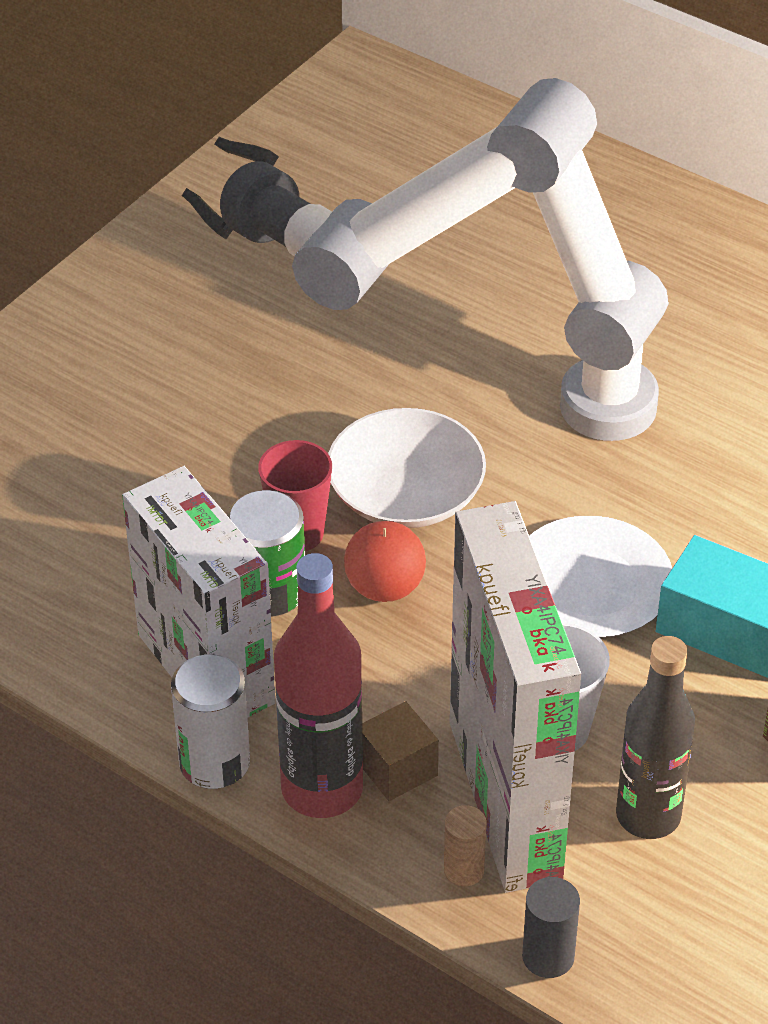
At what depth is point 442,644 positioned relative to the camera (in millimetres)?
2396

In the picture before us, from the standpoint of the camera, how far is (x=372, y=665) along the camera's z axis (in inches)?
93.61

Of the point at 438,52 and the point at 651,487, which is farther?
the point at 438,52

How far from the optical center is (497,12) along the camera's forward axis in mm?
2920

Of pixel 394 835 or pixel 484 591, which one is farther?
pixel 394 835

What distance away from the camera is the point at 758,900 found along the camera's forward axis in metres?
2.19

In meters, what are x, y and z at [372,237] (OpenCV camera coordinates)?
(-0.011, -0.271, 2.444)

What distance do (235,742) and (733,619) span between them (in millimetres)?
487

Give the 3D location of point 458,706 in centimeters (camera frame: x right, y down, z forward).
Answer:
(6.8, 17.8, 226.6)

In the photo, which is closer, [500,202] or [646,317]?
[646,317]

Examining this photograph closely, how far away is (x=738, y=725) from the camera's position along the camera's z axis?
2326mm

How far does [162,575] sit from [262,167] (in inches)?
21.01

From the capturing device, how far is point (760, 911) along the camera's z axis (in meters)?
2.18

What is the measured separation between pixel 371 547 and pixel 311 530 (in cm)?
9.2

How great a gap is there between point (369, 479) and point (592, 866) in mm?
519

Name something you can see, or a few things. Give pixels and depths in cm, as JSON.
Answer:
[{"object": "can", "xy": [211, 721], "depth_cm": 220.0}, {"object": "plate", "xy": [601, 572], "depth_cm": 245.4}]

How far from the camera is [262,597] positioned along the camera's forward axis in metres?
2.23

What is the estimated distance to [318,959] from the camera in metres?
3.16
